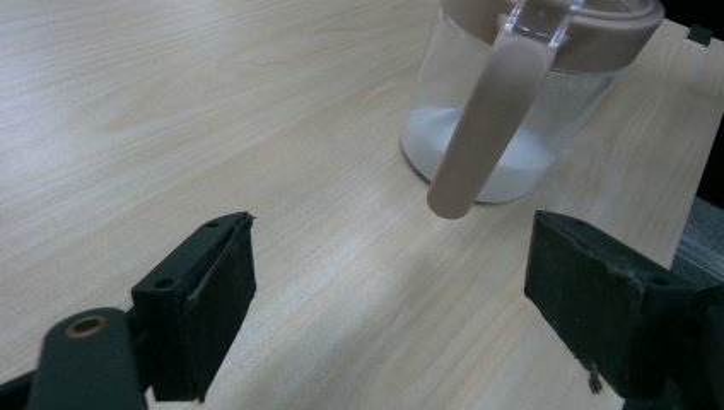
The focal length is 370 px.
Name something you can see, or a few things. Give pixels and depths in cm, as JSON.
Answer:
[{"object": "jar", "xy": [554, 120], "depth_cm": 15.0}]

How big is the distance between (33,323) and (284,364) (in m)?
0.08

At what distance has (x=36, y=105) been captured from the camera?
0.18 meters

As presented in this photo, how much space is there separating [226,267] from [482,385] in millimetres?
103

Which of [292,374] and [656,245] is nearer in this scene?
[292,374]

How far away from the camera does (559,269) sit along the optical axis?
0.08 metres

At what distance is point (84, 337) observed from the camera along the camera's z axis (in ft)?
0.19

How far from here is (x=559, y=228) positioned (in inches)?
3.29

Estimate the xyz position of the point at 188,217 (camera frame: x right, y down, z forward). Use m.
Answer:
(-0.074, 0.005, 0.157)

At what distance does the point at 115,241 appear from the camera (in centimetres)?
14.5

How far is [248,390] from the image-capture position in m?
0.12

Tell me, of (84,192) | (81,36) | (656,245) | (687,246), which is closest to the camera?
(84,192)

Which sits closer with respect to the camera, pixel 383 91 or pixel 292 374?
pixel 292 374

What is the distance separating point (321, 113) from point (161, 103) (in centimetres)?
8.6

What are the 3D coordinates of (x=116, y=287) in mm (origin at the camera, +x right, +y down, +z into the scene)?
(-89, 30, 134)

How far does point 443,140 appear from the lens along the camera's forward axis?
16.8 centimetres

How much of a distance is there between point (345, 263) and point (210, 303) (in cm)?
8.6

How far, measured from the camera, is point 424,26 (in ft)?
1.01
